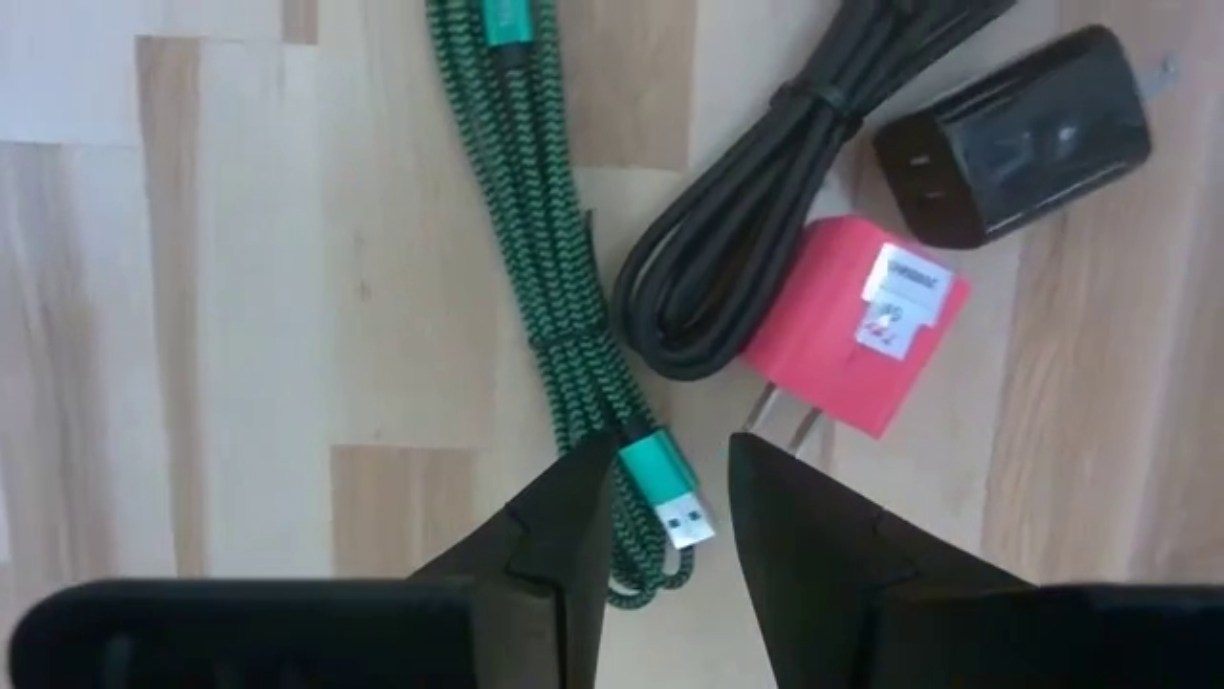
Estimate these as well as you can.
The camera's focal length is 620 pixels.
open gripper how much for the red-pink charger block?
A) 5.0 cm B) 3.3 cm C) 1.5 cm D) 2.2 cm
B

How wide is the black charger, so I know how far to open the claw?
A) 3.0 cm B) 1.5 cm
A

Find the depth of the red-pink charger block.
A) 4.6 cm B) 2.8 cm C) 12.8 cm D) 7.7 cm
C

depth from camera for the black charger
A) 6.5 cm B) 12.3 cm
B

